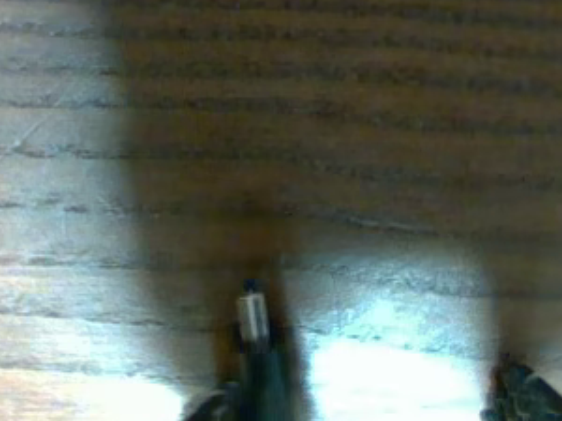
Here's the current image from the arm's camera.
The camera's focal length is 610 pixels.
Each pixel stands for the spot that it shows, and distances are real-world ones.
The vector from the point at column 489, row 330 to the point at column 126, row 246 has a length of 5.3 cm.
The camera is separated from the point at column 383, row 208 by 8.0 cm.
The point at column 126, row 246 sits 8.5 cm from the camera.
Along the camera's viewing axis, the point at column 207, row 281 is 8.7 cm out.
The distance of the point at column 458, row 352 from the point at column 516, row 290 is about 1.3 cm.
